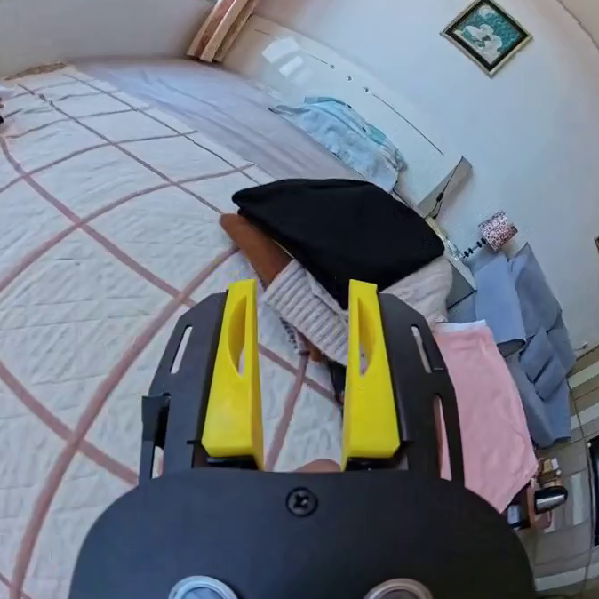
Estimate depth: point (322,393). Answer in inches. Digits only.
12.9
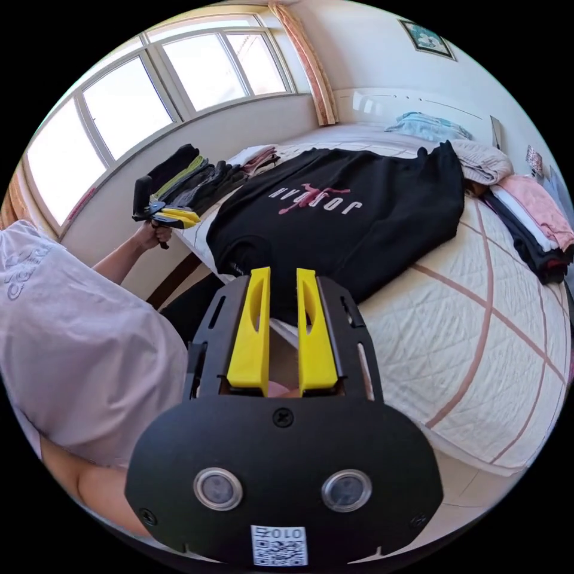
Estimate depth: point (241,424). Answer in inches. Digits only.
1.7
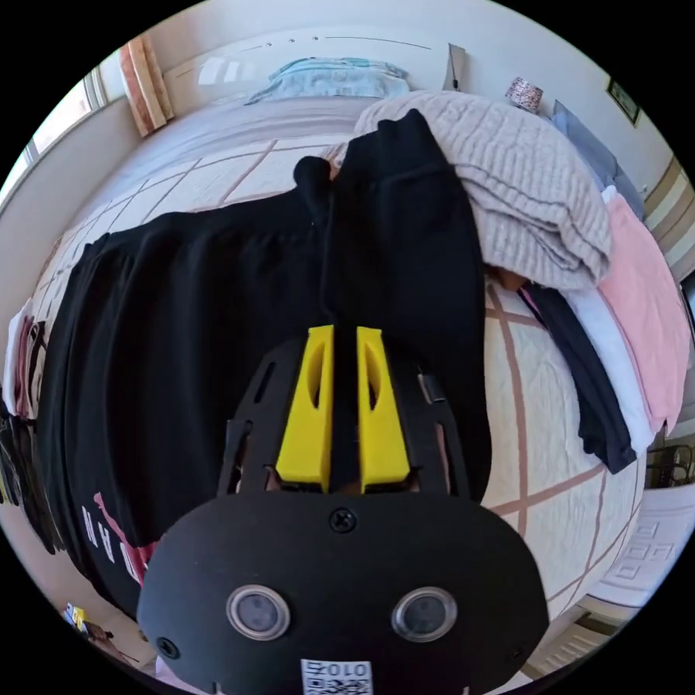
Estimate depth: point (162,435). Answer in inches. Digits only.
5.7
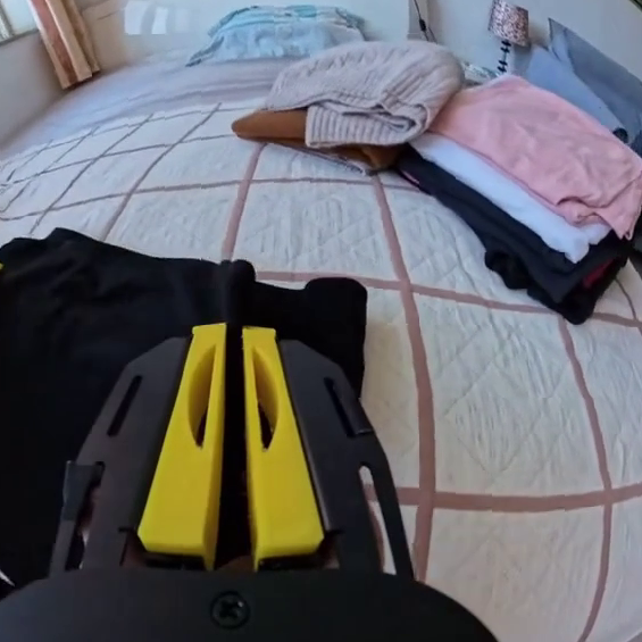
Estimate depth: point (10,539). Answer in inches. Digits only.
5.6
